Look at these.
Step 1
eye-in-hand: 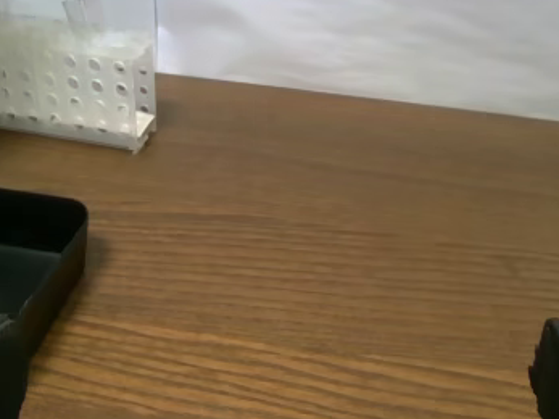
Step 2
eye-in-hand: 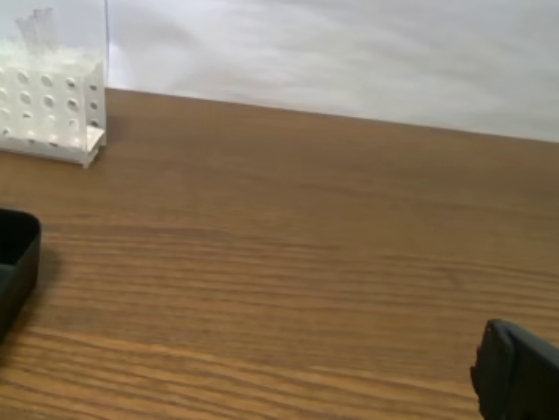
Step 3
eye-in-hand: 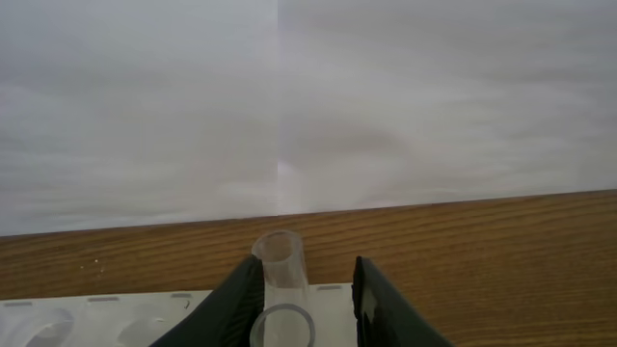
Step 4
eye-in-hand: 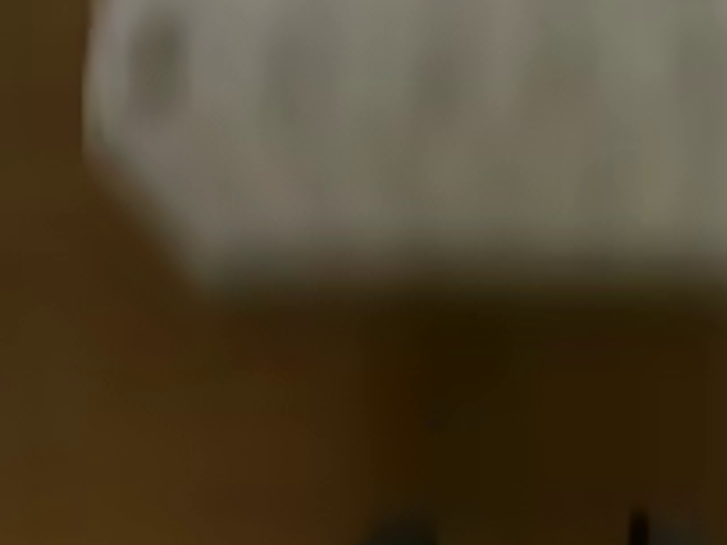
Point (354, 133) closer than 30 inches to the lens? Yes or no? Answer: Yes
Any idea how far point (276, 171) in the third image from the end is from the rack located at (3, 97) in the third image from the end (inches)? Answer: Roughly 10.4 inches in a straight line.
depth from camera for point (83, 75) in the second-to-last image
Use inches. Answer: About 8.1 inches.
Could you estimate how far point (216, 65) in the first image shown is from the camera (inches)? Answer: 24.6 inches from the camera.
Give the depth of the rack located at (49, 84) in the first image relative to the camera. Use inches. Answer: Estimated at 18.3 inches.
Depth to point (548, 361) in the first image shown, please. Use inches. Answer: It's 3.7 inches away.
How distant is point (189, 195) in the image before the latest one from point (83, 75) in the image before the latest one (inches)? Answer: That's roughly 4.5 inches.
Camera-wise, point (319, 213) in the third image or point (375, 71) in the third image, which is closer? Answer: That's point (375, 71) in the third image.
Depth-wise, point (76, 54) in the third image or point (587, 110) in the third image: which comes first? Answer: It's point (76, 54) in the third image.
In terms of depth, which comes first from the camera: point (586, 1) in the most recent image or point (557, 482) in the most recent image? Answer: Point (557, 482) in the most recent image sits closer.
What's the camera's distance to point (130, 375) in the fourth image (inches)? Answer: Roughly 13.4 inches.
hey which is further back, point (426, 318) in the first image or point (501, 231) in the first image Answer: Point (501, 231) in the first image is further.
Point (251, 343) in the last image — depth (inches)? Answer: Looks like 13.3 inches.
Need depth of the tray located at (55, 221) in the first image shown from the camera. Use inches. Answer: Somewhere near 13.7 inches.
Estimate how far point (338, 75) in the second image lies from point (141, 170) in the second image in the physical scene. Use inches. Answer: That's roughly 10.7 inches.
